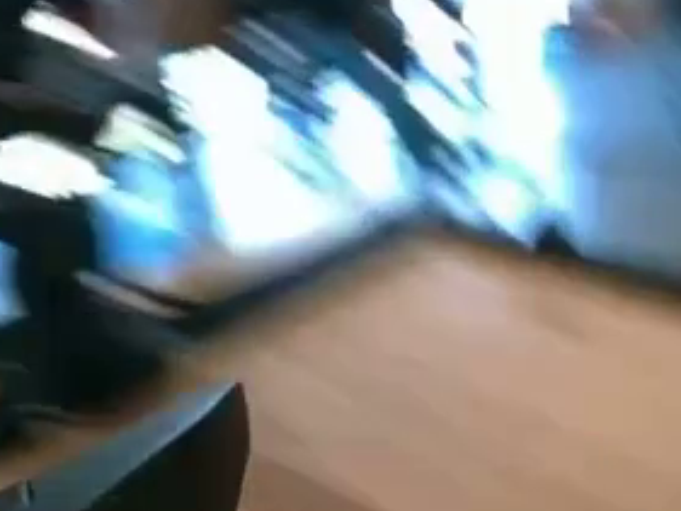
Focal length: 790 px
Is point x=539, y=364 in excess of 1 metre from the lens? No.
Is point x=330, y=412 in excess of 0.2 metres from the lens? Yes.
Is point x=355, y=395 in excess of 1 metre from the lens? No.
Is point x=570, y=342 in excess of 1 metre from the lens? No.
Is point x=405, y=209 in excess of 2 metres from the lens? No.
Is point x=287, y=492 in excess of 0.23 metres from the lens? Yes.
